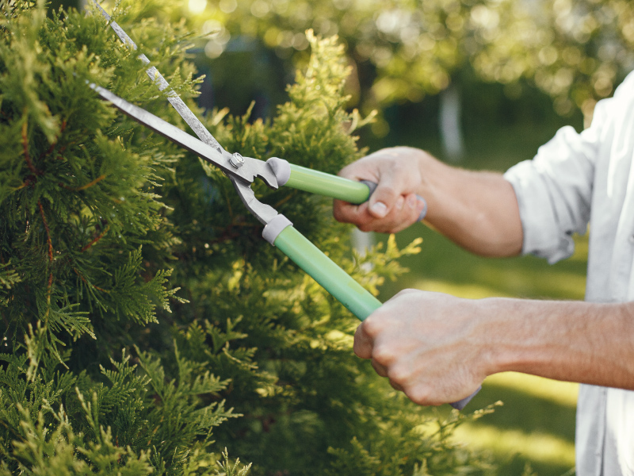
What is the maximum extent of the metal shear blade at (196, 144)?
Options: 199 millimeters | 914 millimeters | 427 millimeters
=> 199 millimeters
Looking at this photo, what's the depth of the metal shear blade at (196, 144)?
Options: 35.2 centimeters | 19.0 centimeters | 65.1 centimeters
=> 65.1 centimeters
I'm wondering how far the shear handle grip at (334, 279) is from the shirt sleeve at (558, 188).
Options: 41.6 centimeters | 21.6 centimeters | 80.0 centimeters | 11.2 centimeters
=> 41.6 centimeters
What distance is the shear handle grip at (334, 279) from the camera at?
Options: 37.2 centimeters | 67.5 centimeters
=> 67.5 centimeters
